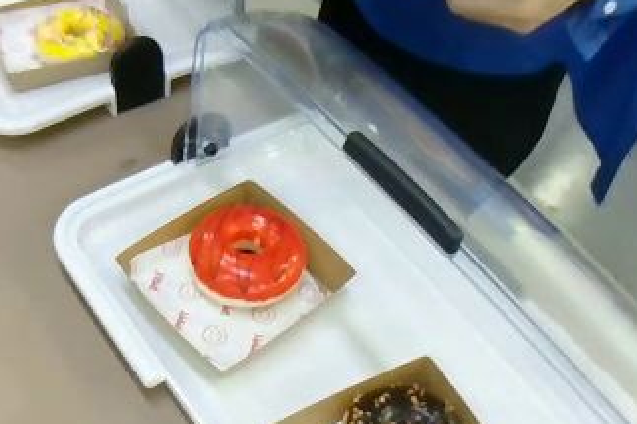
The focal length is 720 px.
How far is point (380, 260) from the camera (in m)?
0.608
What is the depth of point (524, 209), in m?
0.425
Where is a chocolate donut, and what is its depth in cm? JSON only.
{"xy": [391, 417], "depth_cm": 49.5}
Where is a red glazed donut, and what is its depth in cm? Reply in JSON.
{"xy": [247, 252], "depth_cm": 55.5}
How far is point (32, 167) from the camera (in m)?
0.611
